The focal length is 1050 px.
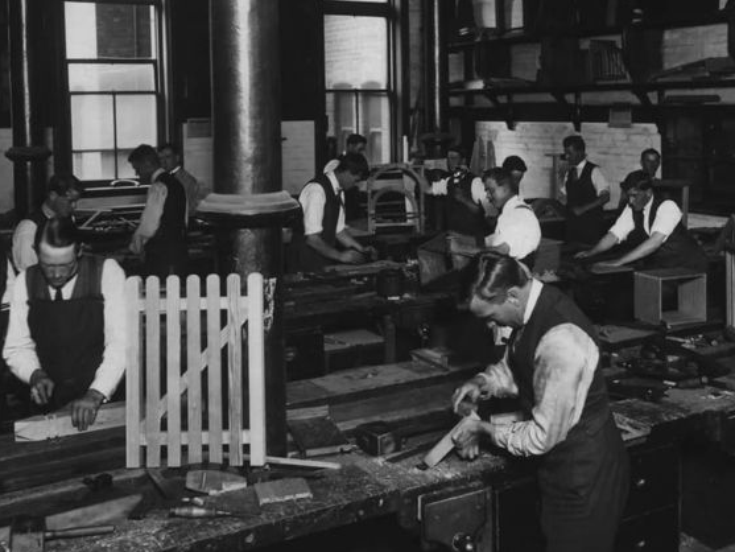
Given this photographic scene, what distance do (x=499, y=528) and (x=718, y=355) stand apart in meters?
2.31

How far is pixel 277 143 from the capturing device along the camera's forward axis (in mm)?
3866

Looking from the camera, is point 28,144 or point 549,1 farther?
point 549,1

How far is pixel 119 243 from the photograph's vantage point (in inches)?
371

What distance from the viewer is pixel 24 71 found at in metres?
8.08

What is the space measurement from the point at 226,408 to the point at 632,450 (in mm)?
1718

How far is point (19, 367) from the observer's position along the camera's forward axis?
458 cm

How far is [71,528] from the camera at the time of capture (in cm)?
331

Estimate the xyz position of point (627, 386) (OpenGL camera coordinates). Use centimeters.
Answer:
(119, -50, -482)

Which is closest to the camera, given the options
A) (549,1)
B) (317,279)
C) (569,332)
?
(569,332)

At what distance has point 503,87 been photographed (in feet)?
41.8

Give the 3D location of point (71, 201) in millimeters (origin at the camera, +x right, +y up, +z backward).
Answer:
(-1942, 490, -6930)

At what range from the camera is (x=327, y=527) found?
3517 millimetres

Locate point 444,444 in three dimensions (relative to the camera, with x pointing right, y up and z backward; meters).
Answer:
(0.28, -0.62, -3.91)

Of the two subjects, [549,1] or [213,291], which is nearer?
[213,291]

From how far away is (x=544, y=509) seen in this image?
152 inches

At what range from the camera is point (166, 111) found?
12.4 meters

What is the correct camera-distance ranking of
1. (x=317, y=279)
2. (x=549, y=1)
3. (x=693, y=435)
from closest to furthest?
(x=693, y=435), (x=317, y=279), (x=549, y=1)

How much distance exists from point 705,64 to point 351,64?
5.76 meters

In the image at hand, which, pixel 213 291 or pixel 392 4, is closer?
pixel 213 291

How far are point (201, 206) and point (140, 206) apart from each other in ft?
28.3

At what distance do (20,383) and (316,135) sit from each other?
26.9ft

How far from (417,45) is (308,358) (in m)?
8.63
